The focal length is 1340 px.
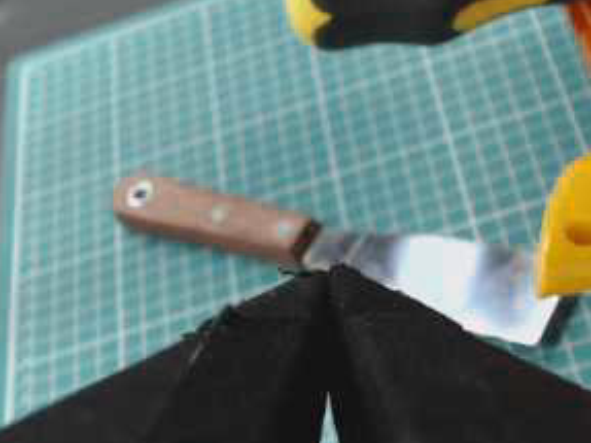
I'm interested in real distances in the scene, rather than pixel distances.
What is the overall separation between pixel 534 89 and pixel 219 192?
0.128 m

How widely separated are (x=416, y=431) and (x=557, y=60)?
0.474 meters

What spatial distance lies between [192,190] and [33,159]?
105 millimetres

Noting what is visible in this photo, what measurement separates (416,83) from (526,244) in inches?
3.97

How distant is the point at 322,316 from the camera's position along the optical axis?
4.05 inches

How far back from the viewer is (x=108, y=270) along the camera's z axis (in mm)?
532

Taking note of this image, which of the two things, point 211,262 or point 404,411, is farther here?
point 211,262

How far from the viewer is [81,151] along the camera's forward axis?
0.585 m

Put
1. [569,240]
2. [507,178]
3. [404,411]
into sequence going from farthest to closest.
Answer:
[507,178] > [569,240] > [404,411]

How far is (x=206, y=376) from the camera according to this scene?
0.258 ft

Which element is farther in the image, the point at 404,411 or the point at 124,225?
the point at 124,225

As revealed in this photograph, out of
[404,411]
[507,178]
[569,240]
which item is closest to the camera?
[404,411]

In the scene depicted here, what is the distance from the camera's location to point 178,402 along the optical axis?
0.072 metres

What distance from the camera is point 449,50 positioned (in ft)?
1.795

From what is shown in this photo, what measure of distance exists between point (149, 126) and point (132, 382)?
50.9 cm

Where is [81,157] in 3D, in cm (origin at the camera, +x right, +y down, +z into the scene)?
(-9.3, -2.8, 58.3)

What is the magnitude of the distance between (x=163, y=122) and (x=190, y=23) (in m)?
0.062

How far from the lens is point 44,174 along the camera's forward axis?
585 millimetres

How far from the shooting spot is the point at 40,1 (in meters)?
0.672

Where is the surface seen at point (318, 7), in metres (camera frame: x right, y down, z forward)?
(0.006, -0.056, 0.354)

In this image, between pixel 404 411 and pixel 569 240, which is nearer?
pixel 404 411

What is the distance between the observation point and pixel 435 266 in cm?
46.8

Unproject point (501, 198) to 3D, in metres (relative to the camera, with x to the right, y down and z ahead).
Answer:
(0.075, -0.008, 0.486)
